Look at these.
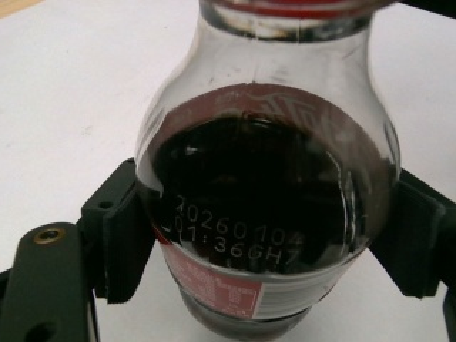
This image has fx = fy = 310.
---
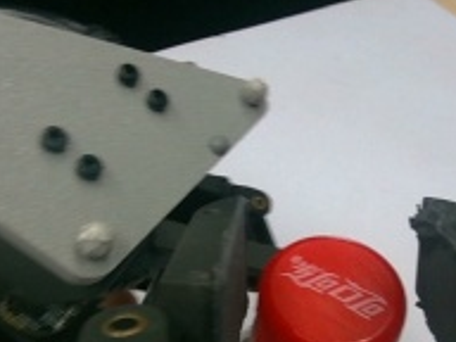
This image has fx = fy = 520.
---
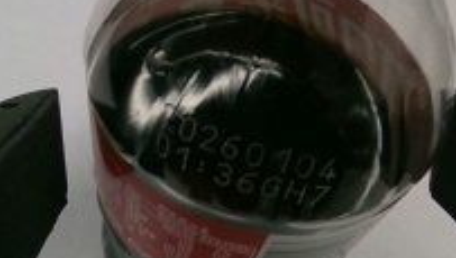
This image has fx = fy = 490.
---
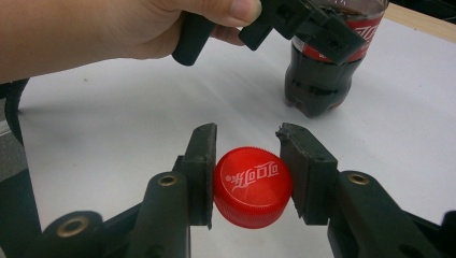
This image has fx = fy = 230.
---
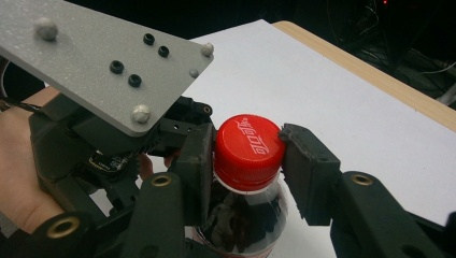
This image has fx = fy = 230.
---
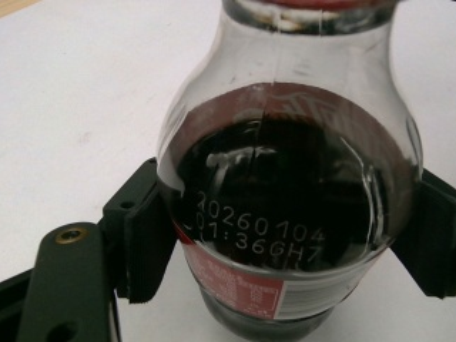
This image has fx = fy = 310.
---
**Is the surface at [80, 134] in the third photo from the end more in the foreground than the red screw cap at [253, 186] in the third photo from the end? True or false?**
false

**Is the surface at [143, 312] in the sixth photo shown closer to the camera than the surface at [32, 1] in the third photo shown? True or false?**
true

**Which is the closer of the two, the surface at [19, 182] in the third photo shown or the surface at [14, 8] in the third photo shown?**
the surface at [19, 182] in the third photo shown

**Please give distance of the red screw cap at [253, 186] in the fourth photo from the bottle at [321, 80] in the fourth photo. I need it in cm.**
15 cm

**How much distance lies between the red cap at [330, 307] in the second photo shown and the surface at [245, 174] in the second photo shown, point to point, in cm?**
30 cm

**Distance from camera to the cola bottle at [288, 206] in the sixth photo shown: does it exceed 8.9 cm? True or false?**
false

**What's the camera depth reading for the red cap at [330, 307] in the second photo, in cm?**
8 cm

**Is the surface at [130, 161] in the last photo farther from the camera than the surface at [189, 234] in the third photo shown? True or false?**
true

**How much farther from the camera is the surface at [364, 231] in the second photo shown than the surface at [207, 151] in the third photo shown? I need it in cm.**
27 cm

